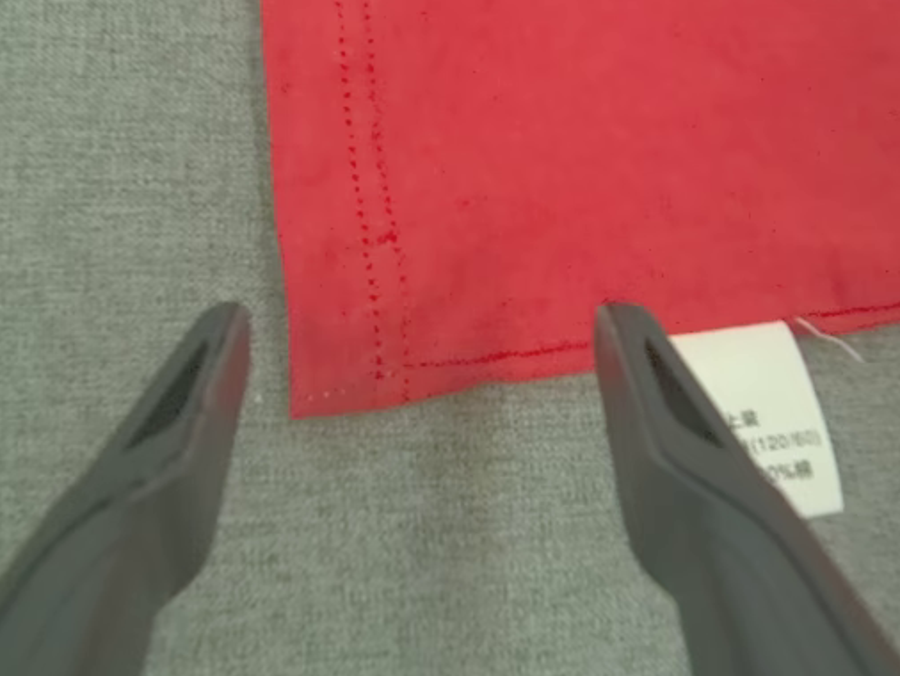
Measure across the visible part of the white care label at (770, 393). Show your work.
Actual span ≈ 3.3 cm
Edge pixels: (726, 330), (844, 499)
Apparent span = √((844 − 726)² + (499 − 330)²) = 206 px
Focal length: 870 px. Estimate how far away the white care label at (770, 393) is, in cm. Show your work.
Depth = focal length × actual span / apparent span = 870 × 3.3 / 206 = 13.9 cm
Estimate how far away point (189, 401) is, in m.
0.090
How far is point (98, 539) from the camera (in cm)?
7.3
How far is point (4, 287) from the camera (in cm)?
12.8
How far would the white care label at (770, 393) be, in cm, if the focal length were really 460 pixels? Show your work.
Depth = focal length × actual span / apparent span = 460 × 3.3 / 206 = 7.4 cm
